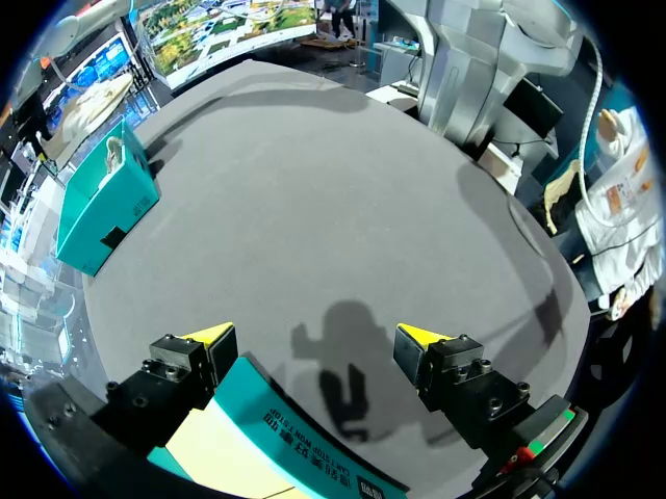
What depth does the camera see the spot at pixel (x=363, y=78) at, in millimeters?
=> 1835mm
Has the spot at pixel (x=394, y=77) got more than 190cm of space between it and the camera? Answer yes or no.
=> No
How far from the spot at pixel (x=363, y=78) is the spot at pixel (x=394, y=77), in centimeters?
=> 121.8cm
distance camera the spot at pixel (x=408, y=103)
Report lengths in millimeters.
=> 844mm
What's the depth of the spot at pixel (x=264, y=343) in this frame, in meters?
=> 0.284m
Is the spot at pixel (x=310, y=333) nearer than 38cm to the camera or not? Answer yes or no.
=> Yes
